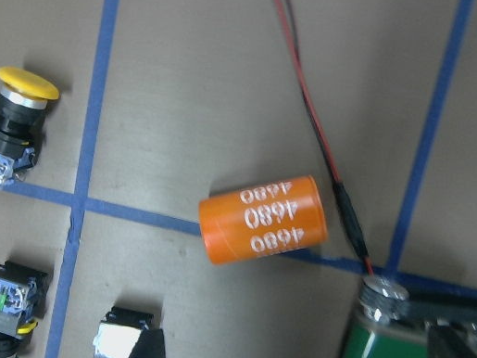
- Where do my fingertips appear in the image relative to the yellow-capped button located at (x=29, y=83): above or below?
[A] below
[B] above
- A
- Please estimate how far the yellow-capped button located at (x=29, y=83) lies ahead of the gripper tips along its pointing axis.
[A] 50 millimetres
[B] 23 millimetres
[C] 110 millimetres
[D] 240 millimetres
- C
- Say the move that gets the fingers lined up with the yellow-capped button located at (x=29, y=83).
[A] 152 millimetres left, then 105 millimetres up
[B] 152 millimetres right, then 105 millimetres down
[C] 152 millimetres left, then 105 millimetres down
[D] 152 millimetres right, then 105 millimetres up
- A
